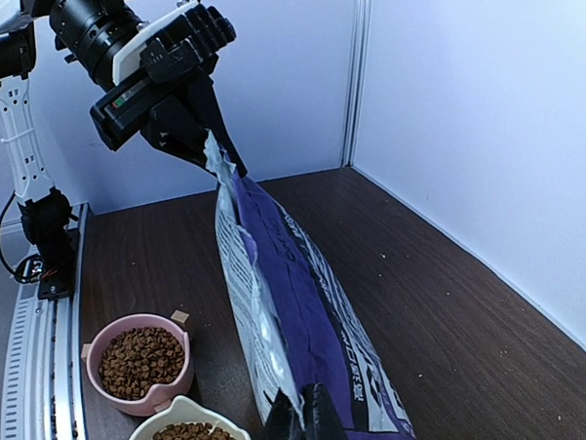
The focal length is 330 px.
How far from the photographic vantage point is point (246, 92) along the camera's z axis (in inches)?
29.03

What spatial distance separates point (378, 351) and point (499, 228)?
35.8cm

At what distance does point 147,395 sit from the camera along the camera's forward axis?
0.907ft

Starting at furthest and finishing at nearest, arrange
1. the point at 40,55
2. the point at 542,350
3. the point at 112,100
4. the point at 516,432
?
the point at 40,55, the point at 542,350, the point at 516,432, the point at 112,100

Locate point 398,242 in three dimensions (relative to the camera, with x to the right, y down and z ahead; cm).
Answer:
(20.6, 4.4, 62.5)

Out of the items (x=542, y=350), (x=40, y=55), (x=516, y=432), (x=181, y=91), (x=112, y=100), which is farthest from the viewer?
(x=40, y=55)

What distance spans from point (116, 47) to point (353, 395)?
0.251 m

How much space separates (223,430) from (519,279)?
22.38 inches

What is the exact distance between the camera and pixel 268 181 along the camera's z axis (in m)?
0.820

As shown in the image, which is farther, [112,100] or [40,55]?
[40,55]

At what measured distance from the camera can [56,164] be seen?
60.5 cm

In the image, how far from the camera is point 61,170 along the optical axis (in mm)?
619

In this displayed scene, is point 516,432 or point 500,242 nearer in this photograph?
point 516,432

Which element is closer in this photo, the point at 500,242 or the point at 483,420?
the point at 483,420

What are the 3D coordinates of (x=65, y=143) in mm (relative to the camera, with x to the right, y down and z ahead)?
(-500, -166, 598)

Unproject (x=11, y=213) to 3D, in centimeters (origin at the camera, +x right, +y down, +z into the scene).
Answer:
(-66.5, -1.5, 58.5)

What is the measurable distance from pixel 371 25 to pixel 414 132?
1.021 ft

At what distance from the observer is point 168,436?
270 millimetres

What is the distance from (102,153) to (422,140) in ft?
2.375

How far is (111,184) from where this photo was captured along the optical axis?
2.279 ft

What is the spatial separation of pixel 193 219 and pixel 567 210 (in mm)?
709

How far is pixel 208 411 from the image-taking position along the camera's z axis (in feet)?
0.921

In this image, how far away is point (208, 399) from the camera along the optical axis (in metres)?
0.343
